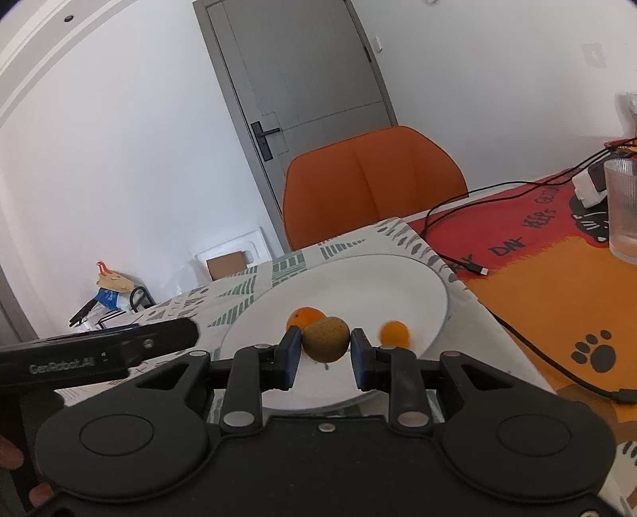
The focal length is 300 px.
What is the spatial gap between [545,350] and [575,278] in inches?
4.22

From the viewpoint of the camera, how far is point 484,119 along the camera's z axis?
0.799 metres

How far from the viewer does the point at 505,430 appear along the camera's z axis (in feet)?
0.153

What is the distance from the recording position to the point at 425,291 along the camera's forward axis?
24.4cm

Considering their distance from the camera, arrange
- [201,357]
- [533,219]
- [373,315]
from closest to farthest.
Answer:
[201,357] → [373,315] → [533,219]

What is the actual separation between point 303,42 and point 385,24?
499mm

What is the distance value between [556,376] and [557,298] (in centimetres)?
9.4

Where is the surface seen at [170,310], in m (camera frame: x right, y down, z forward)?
(-0.282, 0.087, 0.481)

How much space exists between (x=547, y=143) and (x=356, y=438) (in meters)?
0.842

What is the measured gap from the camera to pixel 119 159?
143.9cm

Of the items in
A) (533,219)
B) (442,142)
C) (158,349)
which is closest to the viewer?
(158,349)

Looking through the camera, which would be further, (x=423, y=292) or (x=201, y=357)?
(x=423, y=292)

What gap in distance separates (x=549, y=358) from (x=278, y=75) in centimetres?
171.9

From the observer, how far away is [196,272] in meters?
1.603

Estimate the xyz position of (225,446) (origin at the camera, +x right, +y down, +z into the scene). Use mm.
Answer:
(-20, 36, 47)

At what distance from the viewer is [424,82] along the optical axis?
105.4 cm

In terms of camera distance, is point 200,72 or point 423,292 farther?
point 200,72

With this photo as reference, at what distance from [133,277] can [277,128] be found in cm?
135.1

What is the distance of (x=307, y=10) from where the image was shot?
1261 millimetres

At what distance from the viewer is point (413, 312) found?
0.244 meters

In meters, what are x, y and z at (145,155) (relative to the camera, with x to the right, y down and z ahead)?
(-1.087, -0.646, 1.464)

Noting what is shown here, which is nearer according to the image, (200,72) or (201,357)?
(201,357)

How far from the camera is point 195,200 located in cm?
160.8
